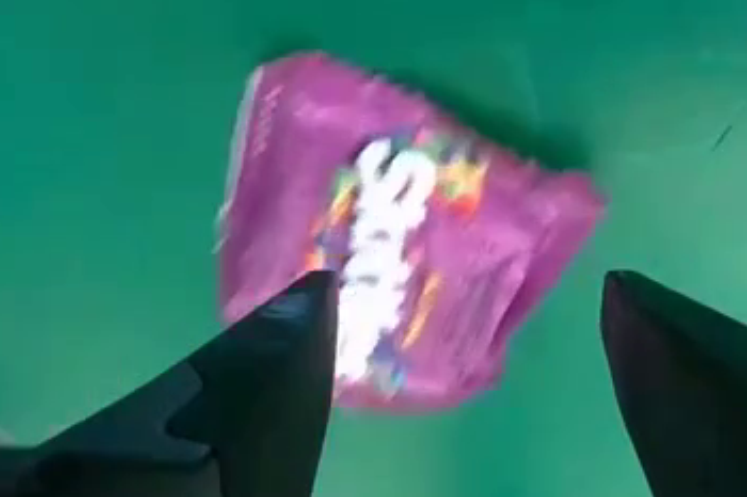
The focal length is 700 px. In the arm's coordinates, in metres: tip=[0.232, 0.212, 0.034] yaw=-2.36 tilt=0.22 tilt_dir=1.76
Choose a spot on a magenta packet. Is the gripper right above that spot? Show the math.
Magenta packet: pixel (391, 229)
Spot straight below the gripper: (492, 218)
Offset right in the image ≈ -0.020 m
Offset up in the image ≈ -0.003 m
Image right, in the arm's axes = (cos(yaw), sin(yaw)) = (cos(-2.36), sin(-2.36)) = (-0.710, -0.704)
Image up, in the arm's axes = (-sin(yaw), cos(yaw)) = (0.704, -0.710)
Move = offset right × image right + offset up × image up = -0.020 × (-0.710, -0.704) + (-0.003) × (0.704, -0.710) = (0.012, 0.016) m
Target = tip + move = (0.232, 0.212) + (0.012, 0.016) = (0.244, 0.228) m
Length of the move = √(0.012² + 0.016²) = 0.02000 m
Lined up (within 0.02 m)? 0.02000 ≥ 0.02, so no
